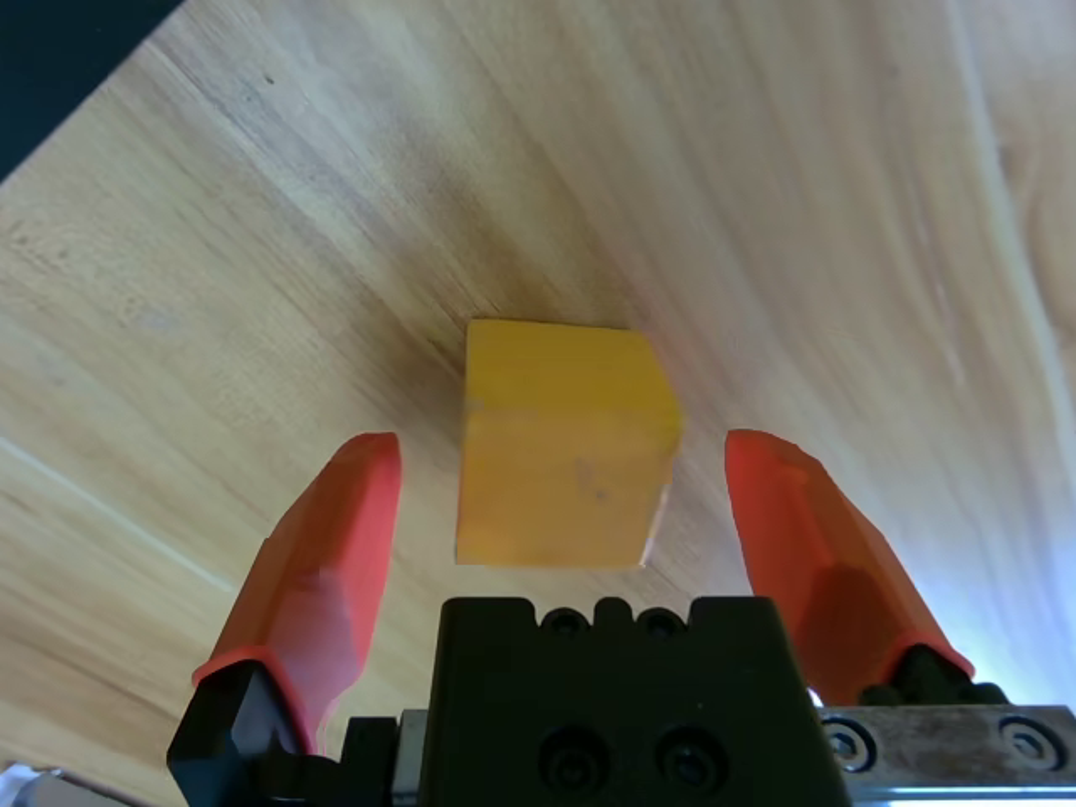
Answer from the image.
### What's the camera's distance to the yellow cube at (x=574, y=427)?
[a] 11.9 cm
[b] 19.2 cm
a

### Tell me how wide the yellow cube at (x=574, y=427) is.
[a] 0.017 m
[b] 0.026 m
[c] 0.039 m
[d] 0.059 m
c

